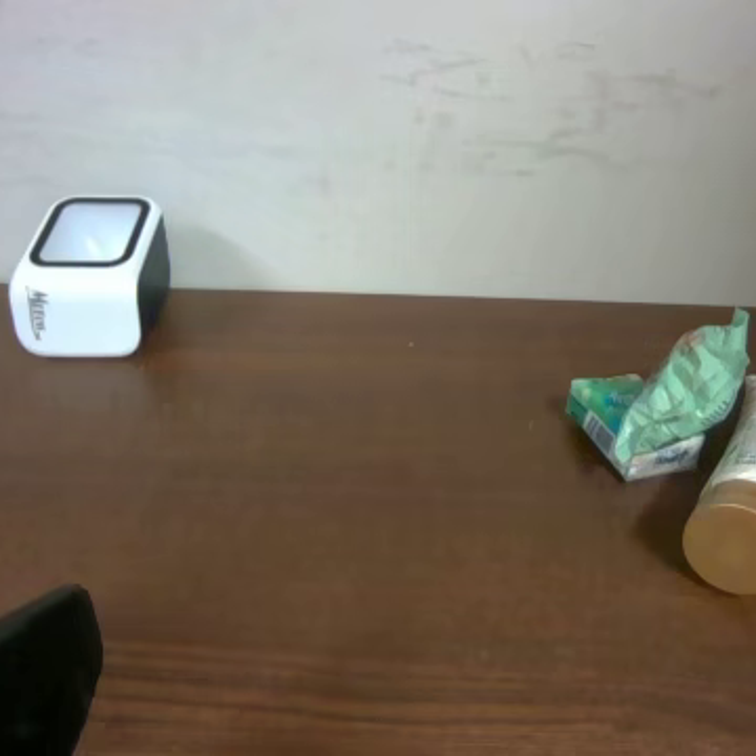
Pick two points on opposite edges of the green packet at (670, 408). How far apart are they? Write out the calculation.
True span ~ 9.2 cm
Opposite edges: (594, 441), (742, 377)
Span in the image = sqrt((742 - 594)**2 + (441 - 377)**2) = 161 px
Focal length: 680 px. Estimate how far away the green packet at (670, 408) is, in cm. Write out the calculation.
Depth = focal length * true span / span in the image = 680 * 9.2 / 161 = 38.9 cm
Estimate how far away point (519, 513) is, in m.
0.375
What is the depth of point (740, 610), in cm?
32.1
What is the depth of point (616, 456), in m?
0.392
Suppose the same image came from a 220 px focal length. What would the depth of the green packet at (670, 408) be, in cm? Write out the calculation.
Depth = focal length * true span / span in the image = 220 * 9.2 / 161 = 12.6 cm
